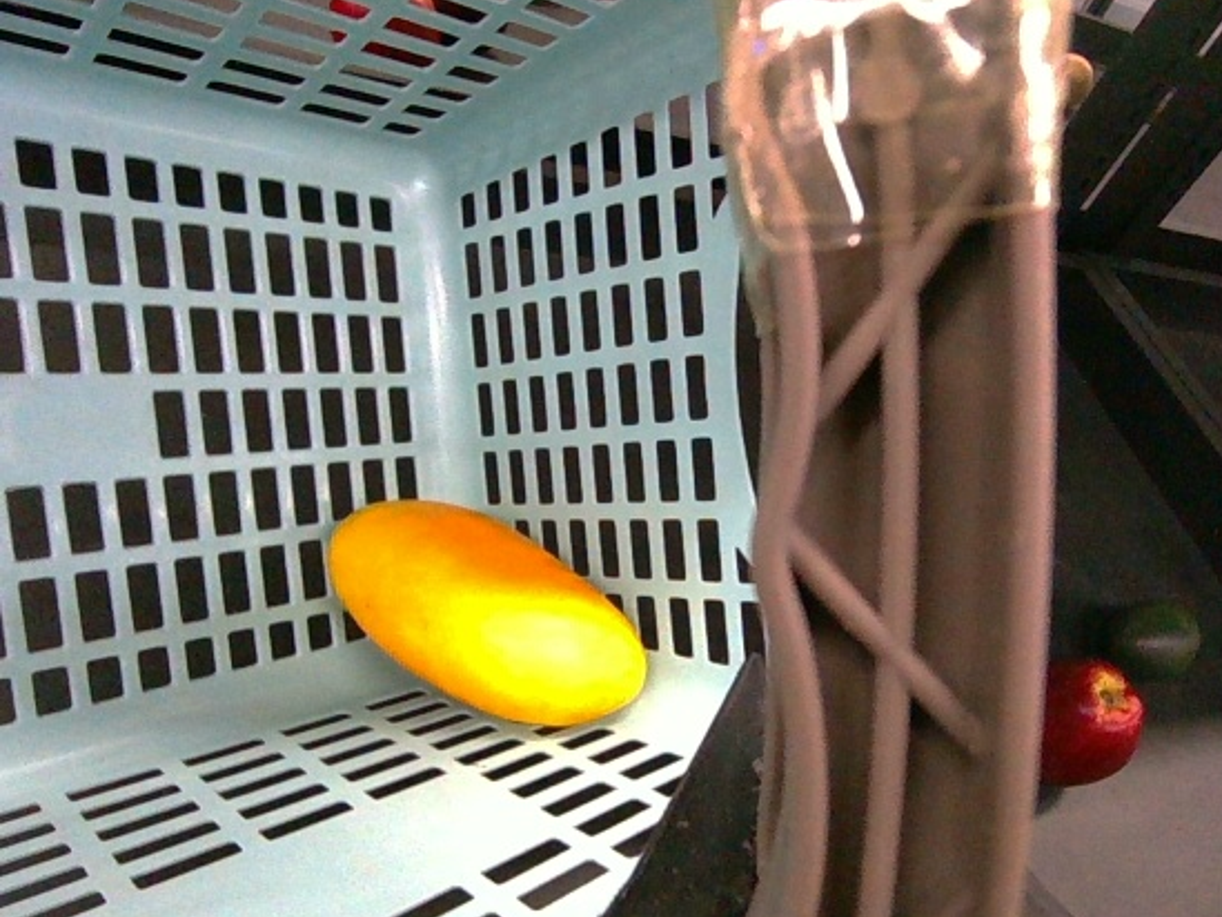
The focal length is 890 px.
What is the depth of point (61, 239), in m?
0.257
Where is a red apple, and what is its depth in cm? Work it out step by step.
Location: (1091, 702)
Edges: (1088, 783), (1098, 661)
Apparent span = √((1098 − 1088)² + (783 − 661)²) = 122 px
Real span ≈ 7.9 cm
Distance from the camera = focal length × real span / apparent span = 890 × 7.9 / 122 = 57.6 cm
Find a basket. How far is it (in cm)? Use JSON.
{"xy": [339, 257], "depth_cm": 32.1}
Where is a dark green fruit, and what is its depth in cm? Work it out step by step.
Location: (1154, 639)
Edges: (1106, 644), (1201, 636)
Apparent span = √((1201 − 1106)² + (644 − 636)²) = 95 px
Real span ≈ 7.0 cm
Distance from the camera = focal length × real span / apparent span = 890 × 7.0 / 95 = 65.6 cm
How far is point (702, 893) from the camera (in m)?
0.068
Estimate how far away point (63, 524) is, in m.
0.263
